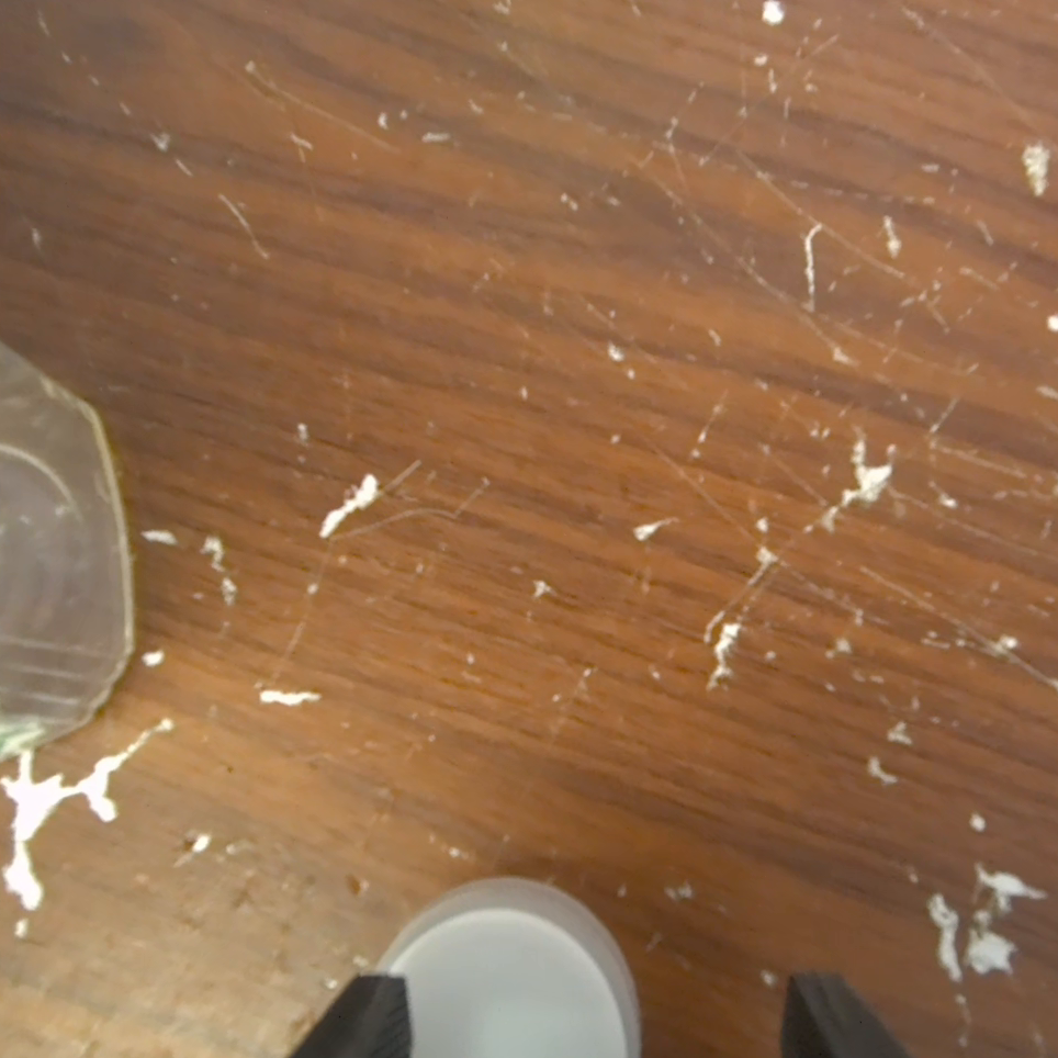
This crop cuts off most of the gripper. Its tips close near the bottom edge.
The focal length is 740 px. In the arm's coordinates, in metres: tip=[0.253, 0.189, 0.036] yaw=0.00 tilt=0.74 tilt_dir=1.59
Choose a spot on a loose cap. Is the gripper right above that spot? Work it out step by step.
Loose cap: at (511, 1055)
Spot straight below the gripper: (569, 1015)
Offset right in the image ~ -0.007 m
Offset up in the image ~ -0.004 m
Image right, in the arm's axes = (cos(yaw), sin(yaw)) = (cos(0.00), sin(0.00)) = (1.000, 0.000)
Image up, in the arm's axes = (-sin(yaw), cos(yaw)) = (0.000, 1.000)
Move = offset right * image right + offset up * image up = -0.007 * (1.000, 0.000) + (-0.004) * (0.000, 1.000) = (-0.007, -0.004) m
New position = tip + move = (0.253, 0.189) + (-0.007, -0.004) = (0.246, 0.185) m
Distance to move = sqrt((-0.007)**2 + (-0.004)**2) = 0.008 m
Lined up (within 0.02 m)? 0.008 < 0.02, so yes
